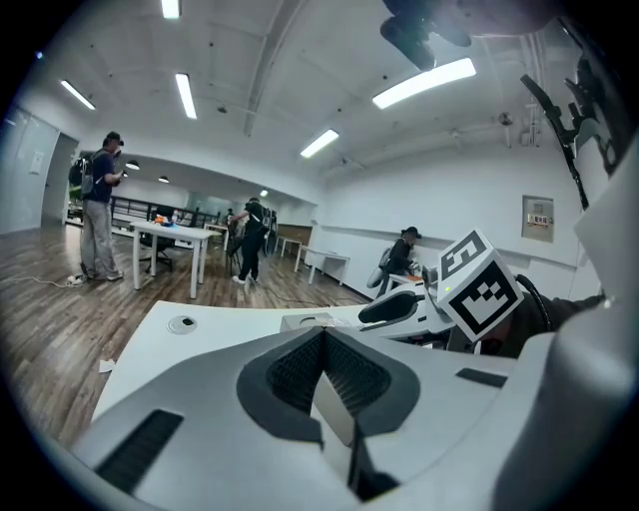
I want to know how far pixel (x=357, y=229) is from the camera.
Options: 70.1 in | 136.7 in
136.7 in

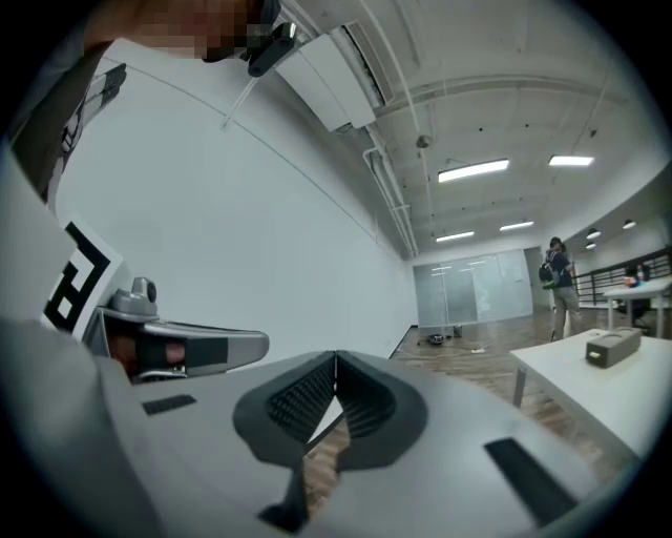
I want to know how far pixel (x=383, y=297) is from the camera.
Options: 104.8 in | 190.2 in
104.8 in

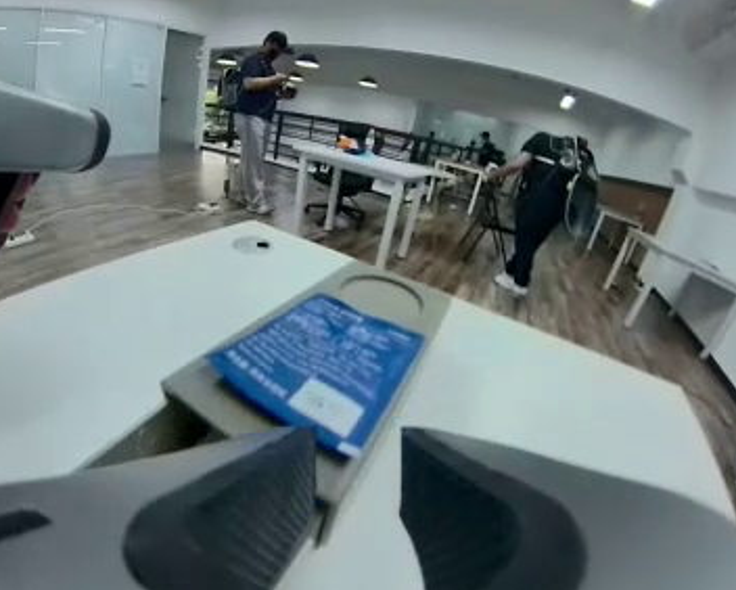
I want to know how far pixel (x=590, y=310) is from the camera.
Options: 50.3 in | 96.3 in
96.3 in

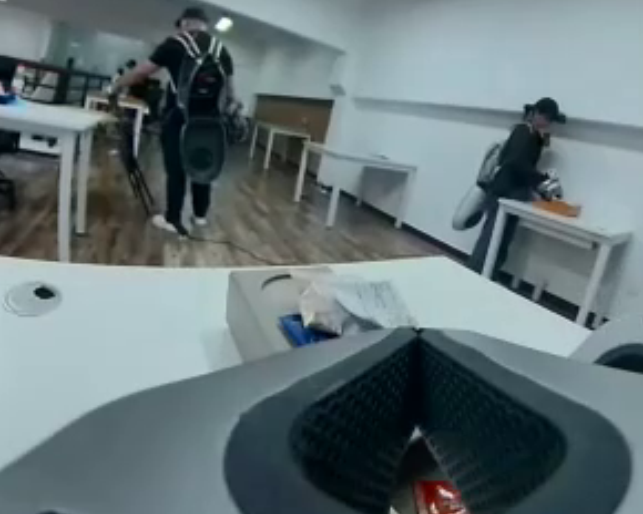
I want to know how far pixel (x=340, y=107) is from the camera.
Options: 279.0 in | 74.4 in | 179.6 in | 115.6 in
179.6 in

